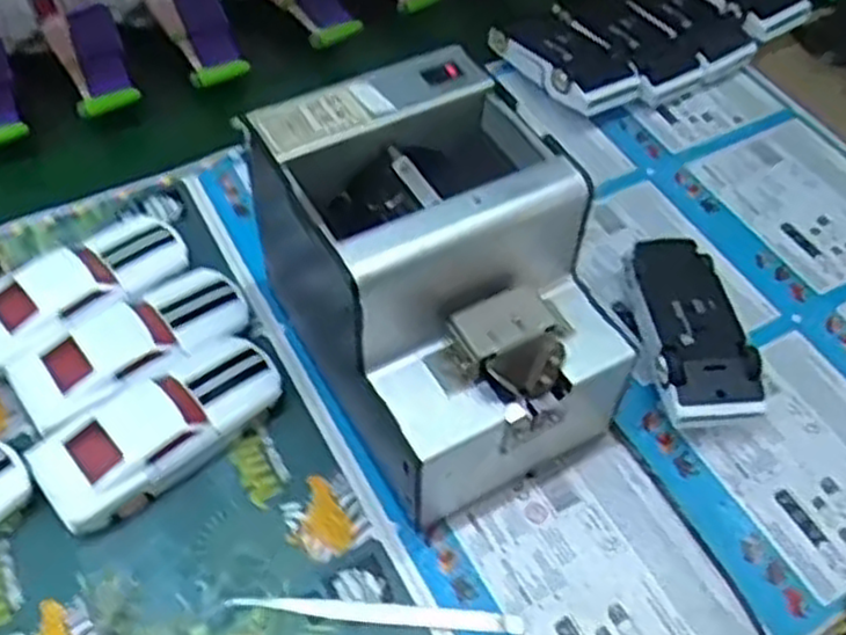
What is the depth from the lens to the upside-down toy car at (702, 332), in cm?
49.2
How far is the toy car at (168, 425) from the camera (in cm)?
45.5
